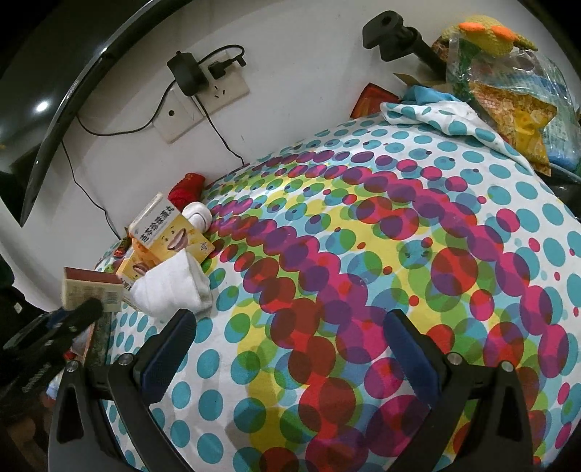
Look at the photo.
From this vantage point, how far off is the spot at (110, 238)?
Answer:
457 millimetres
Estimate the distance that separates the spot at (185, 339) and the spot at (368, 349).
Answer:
95 millimetres
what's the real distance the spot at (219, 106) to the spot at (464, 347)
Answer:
403 millimetres
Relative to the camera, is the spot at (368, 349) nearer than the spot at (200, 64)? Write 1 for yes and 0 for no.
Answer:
1
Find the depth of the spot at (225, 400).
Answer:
121 millimetres
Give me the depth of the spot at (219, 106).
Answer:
294 millimetres
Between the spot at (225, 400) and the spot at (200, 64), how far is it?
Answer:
409 millimetres
